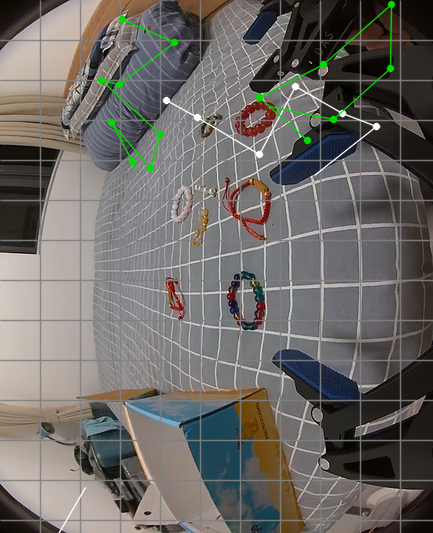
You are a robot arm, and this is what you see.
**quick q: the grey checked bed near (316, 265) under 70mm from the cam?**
No

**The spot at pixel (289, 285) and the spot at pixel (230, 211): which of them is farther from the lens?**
The spot at pixel (230, 211) lies farther out.

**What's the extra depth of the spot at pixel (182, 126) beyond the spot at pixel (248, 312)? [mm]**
My estimate is 176mm.

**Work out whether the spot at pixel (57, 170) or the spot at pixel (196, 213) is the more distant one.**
The spot at pixel (57, 170) is further away.

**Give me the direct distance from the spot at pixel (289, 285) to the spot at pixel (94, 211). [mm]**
Best guess: 1251mm.

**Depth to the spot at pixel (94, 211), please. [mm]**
It's 1057mm away.

